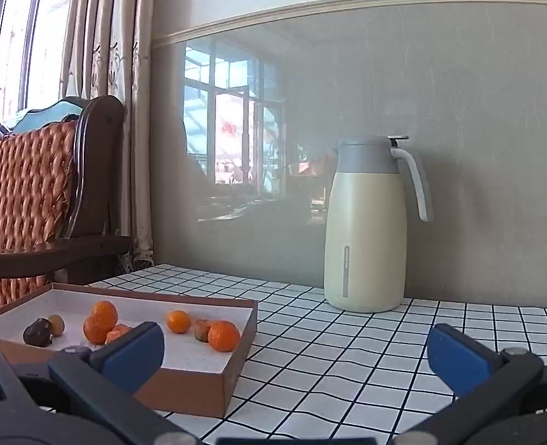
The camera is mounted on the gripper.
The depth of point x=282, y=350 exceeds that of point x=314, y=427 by seventeen centimetres.
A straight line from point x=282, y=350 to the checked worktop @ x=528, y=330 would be thirty-six centimetres long.
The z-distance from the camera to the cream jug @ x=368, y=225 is sixty centimetres.
